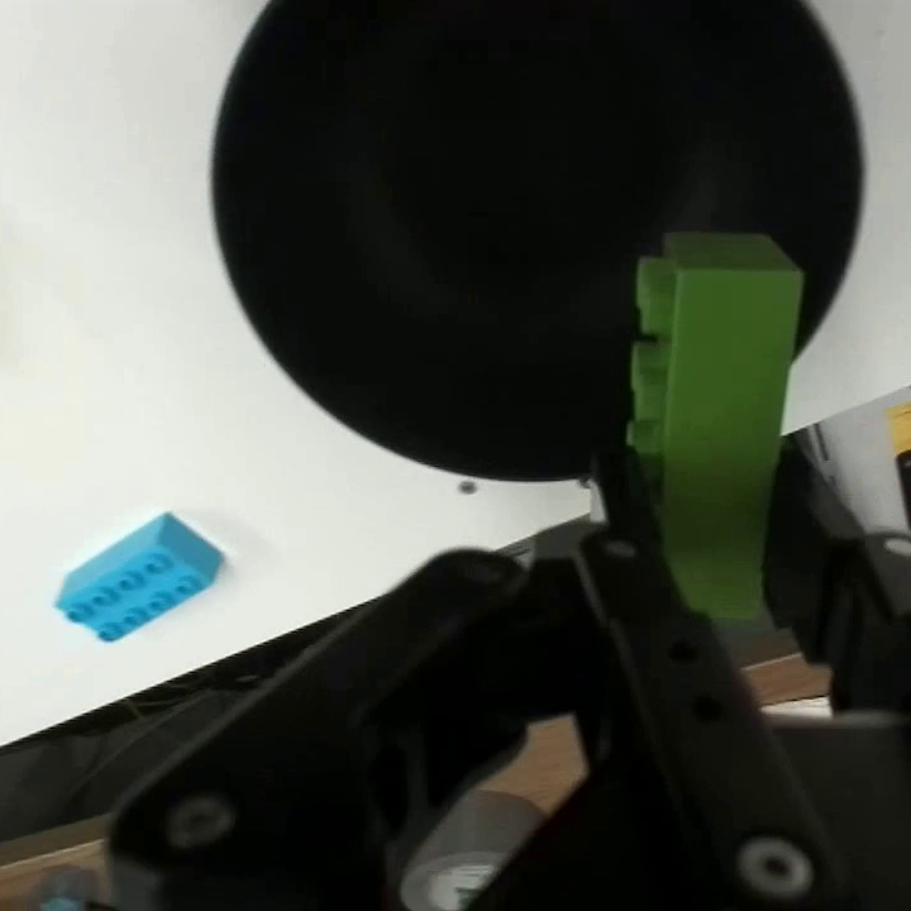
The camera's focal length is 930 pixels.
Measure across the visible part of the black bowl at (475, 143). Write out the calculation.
True size ≈ 16.8 cm
Edge pixels: (220, 239), (852, 239)
Size in the image = 852 - 220 = 632 px
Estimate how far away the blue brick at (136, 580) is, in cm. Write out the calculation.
True size ≈ 6.7 cm
Edge pixels: (71, 621), (202, 539)
Size in the image = √((202 - 71)² + (621 - 539)²) = 155 px
Distance from the camera = focal length · true size / size in the image = 930 · 6.7 / 155 = 40.2 cm
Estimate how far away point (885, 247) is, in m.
0.328
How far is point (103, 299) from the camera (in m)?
0.322
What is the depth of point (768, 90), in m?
0.251
